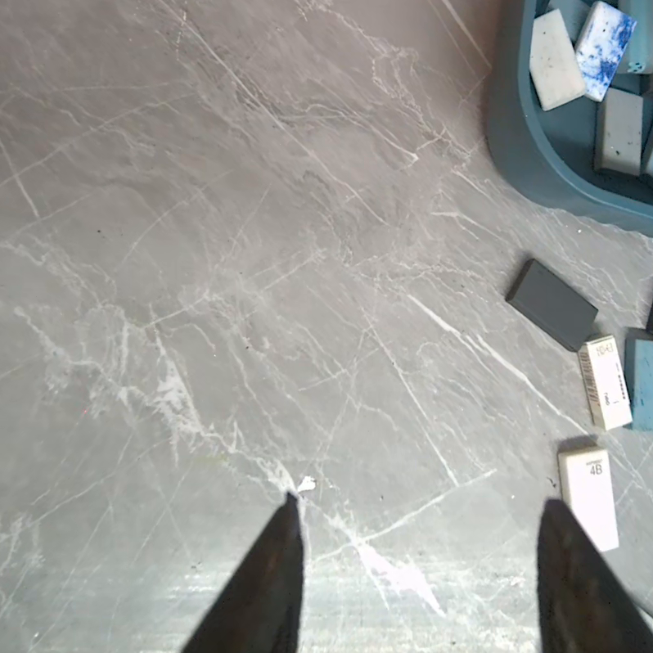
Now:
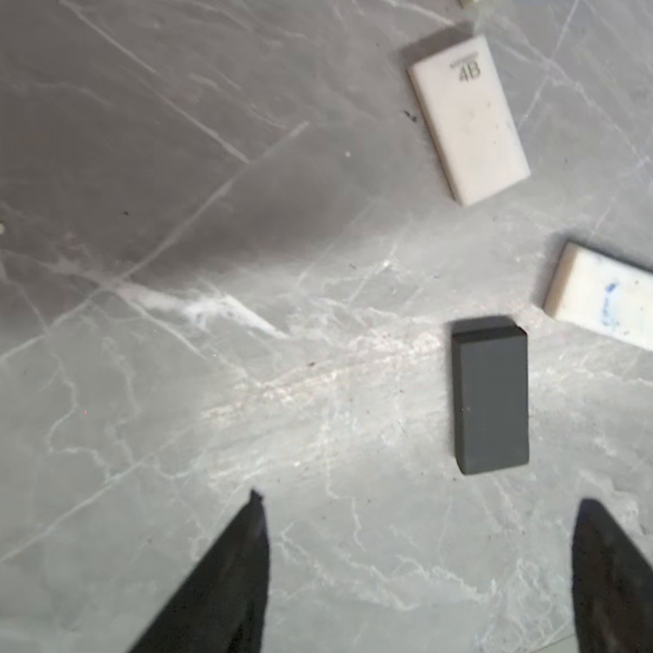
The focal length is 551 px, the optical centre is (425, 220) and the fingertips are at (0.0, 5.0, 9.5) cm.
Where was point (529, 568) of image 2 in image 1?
out of view
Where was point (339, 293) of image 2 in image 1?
[483, 593]
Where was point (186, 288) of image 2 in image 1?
[397, 559]
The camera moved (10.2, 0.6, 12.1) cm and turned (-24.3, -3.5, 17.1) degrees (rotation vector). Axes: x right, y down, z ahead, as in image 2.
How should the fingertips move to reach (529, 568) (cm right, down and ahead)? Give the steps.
Same point in image 1: out of view, so can't triangulate
Depth by eye ≈ 21.1 cm
Right of the camera ≈ 4.0 cm
Down from the camera ≈ 12.5 cm
Offset = (right, down, depth) − fingertips = (4.0, 12.5, 21.1) − (0.0, 5.0, 9.5) = (4.0, 7.5, 11.6) cm
Would closing now pinch that exact spot? no
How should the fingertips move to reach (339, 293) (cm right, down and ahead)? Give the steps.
Same point in image 1: (483, 593)
Lens distortion: small
Corrected for the turn = (483, 593) rotated by (24.3, 3.5, -17.1) degrees = (566, 289)
Shift in x = 566 − 339 = 227 px
Pixels from centre = 566 − 425 = 141 px
Depth = (focal length × move right − pixels from centre × move ahead) ÷ shift = (551 × 10.2 − 141 × 12.1) ÷ 227 = (5620.2 − 1706.1) ÷ 227 = 3914.1 ÷ 227 = 17.2 cm
Right of the camera ≈ -2.7 cm
Down from the camera ≈ 2.1 cm
Offset = (right, down, depth) − fingertips = (-2.7, 2.1, 17.2) − (0.0, 5.0, 9.5) = (-2.7, -2.9, 7.7) cm
Would closing now pinch that exact spot? no
